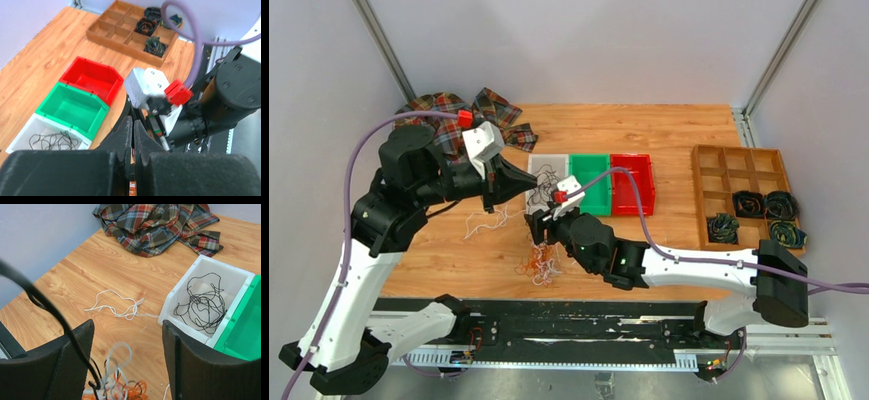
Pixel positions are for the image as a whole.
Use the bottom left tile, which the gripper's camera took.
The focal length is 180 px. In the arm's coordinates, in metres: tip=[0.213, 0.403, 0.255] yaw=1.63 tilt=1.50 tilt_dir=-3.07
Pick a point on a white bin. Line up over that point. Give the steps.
White bin: at (168, 302)
Where the gripper would land: (152, 384)
Error right in the picture ≈ 0.046 m
Error up in the picture ≈ 0.138 m
Picture right, in the arm's axes = (cos(yaw), sin(yaw)) = (cos(1.63), sin(1.63)) = (-0.059, 0.998)
Picture up, in the arm's axes = (-sin(yaw), cos(yaw)) = (-0.998, -0.059)
Move = error right * picture right + error up * picture up = 0.046 * (-0.059, 0.998) + 0.138 * (-0.998, -0.059) = (-0.140, 0.038) m
Goal = tip + move = (0.213, 0.403) + (-0.140, 0.038) = (0.073, 0.441) m
Distance to move = sqrt((-0.140)^2 + 0.038^2) = 0.145 m
Lined up already (within 0.02 m)? 0.145 >= 0.02, so no
